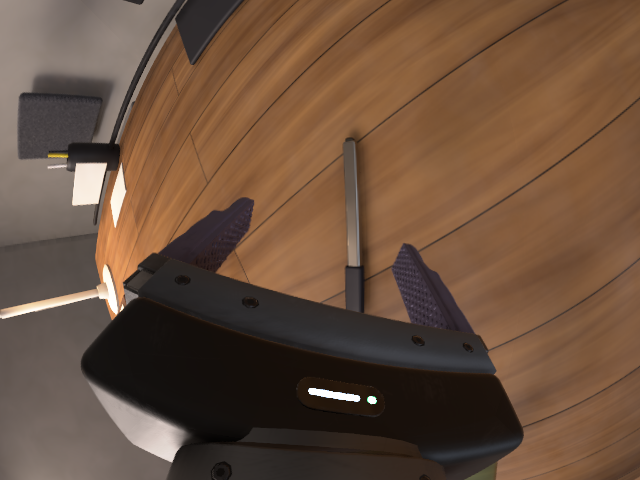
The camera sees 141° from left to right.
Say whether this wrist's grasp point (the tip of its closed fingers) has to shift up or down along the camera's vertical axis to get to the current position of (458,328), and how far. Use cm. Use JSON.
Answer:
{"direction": "down", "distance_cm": 4.2}

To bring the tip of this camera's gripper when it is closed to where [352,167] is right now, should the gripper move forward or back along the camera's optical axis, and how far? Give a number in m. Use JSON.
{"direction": "forward", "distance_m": 0.054}

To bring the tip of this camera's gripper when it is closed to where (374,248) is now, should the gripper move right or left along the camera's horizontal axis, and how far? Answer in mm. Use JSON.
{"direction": "right", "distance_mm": 48}

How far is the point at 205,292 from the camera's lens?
0.065 m

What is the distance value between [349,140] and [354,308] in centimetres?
16.6

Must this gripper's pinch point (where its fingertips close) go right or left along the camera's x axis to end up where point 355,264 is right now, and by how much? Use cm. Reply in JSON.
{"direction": "right", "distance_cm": 3.0}

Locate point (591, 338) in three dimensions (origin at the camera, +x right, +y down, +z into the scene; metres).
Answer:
(0.253, 0.092, 0.133)

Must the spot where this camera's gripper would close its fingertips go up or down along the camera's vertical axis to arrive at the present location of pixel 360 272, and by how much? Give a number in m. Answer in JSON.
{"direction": "down", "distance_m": 0.034}

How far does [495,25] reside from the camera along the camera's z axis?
0.478 ft

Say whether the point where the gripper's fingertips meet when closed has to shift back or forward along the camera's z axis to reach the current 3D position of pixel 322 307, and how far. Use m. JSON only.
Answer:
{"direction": "back", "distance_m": 0.111}

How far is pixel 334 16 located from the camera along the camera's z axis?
232mm

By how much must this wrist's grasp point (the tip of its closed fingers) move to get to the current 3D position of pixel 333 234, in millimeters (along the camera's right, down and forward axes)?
(10, -3, 85)

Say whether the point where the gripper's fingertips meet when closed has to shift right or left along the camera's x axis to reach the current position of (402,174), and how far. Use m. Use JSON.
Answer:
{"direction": "right", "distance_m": 0.071}

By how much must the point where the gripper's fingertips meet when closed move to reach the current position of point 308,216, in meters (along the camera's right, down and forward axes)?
(-0.017, -0.023, 0.099)

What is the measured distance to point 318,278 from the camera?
11.32 inches

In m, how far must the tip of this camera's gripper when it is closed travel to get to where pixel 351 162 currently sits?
0.092

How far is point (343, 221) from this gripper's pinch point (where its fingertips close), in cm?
8.1

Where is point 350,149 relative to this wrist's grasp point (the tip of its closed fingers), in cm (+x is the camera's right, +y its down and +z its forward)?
(2.5, -8.4, 5.2)
